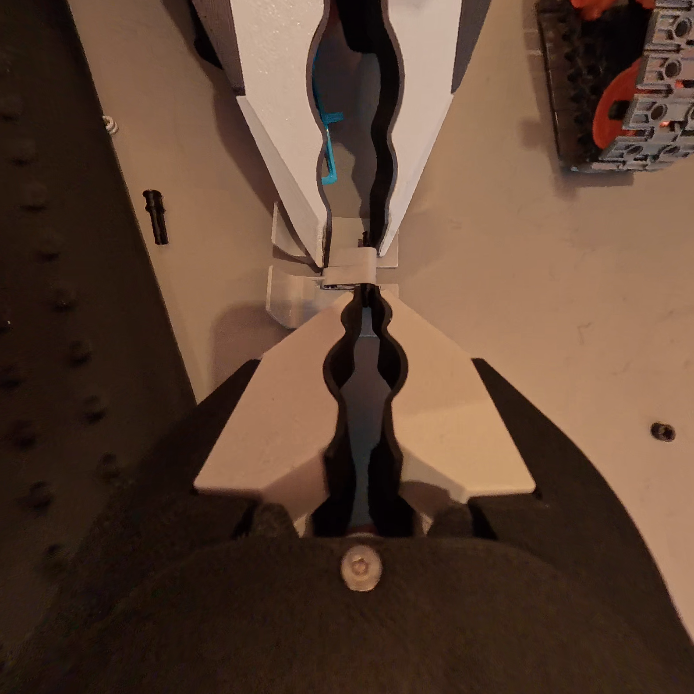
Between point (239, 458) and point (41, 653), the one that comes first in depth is point (41, 653).
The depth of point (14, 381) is 13.6 centimeters.
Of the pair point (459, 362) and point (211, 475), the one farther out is point (459, 362).
